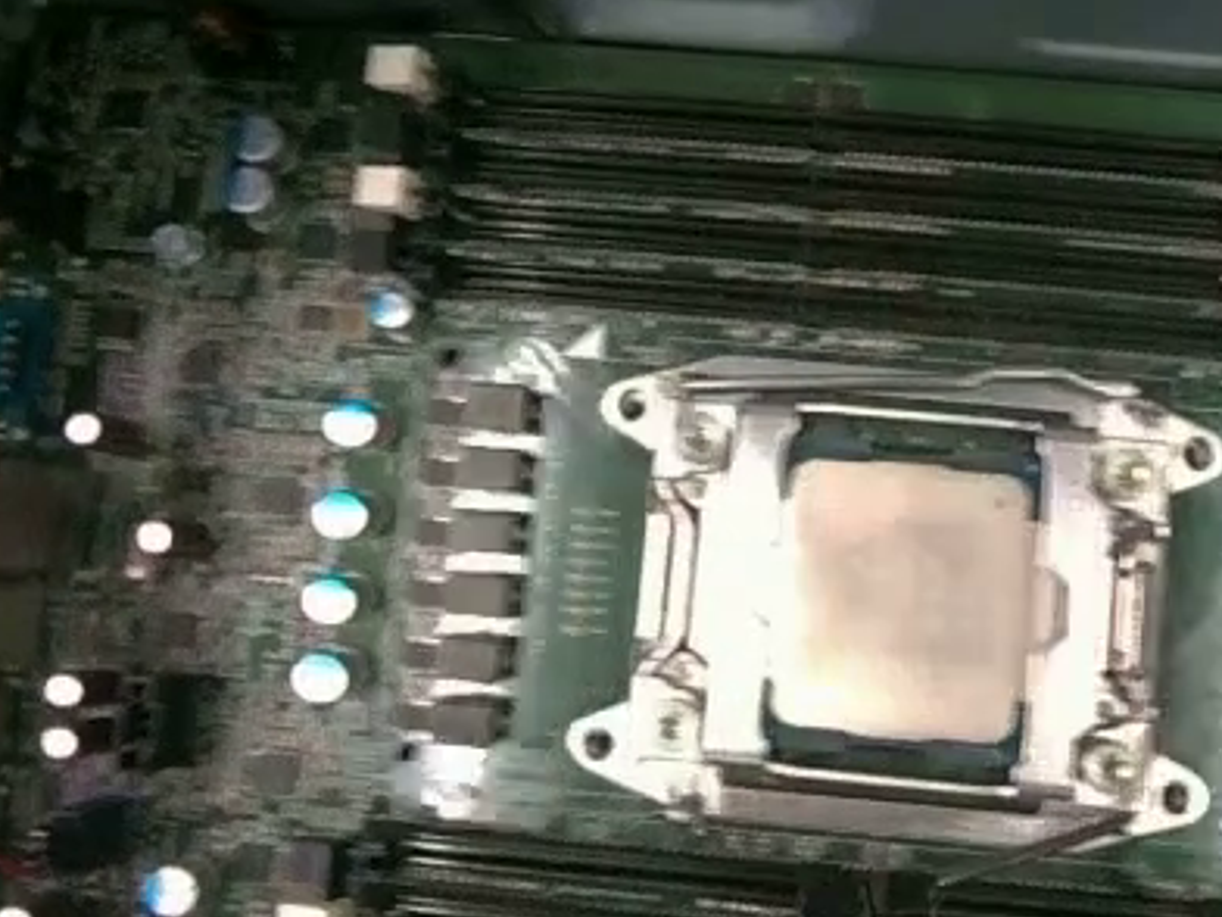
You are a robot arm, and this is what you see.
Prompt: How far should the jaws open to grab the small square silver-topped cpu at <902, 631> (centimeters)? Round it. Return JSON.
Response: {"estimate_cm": 4}

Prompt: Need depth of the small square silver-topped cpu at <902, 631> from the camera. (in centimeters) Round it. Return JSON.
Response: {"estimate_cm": 20}

